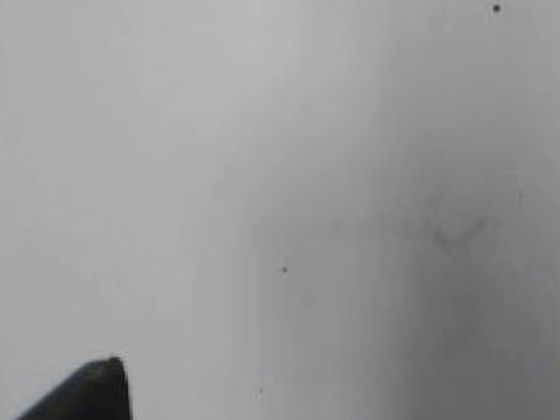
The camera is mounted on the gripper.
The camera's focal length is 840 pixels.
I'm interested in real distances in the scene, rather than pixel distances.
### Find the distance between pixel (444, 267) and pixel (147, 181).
Somewhere around 0.105 m.

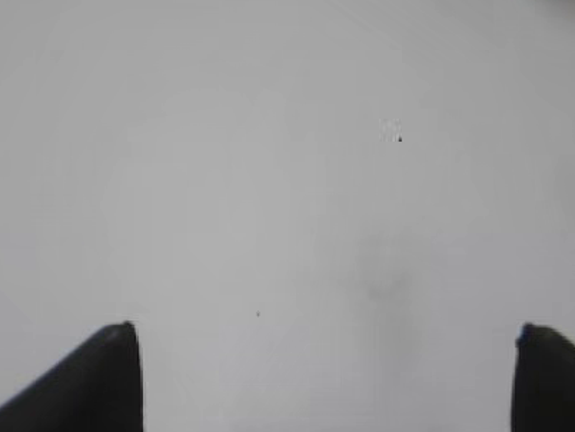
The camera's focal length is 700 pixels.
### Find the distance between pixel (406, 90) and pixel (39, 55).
Somewhere around 0.181 m.

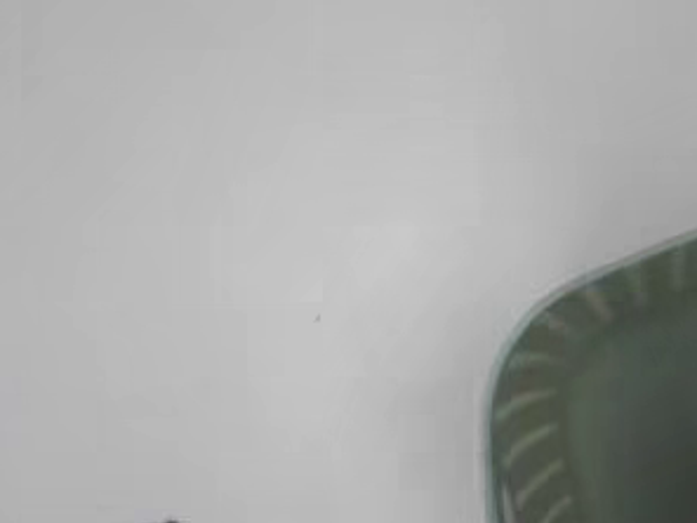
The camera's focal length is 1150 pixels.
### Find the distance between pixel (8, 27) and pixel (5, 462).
Somewhere around 0.124 m.

